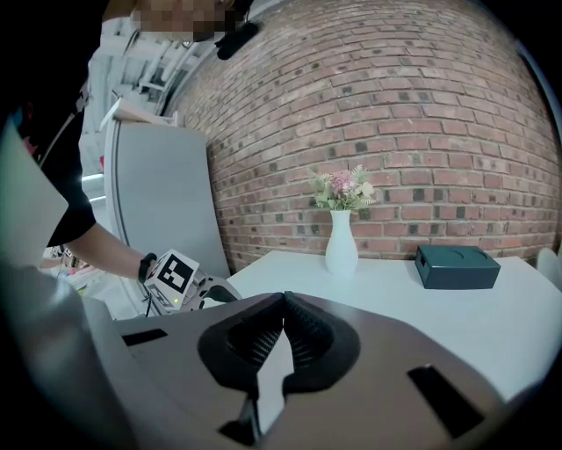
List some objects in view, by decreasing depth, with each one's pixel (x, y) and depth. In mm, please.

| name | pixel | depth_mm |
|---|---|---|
| white vase | [342, 257] | 374 |
| flower bouquet | [347, 190] | 302 |

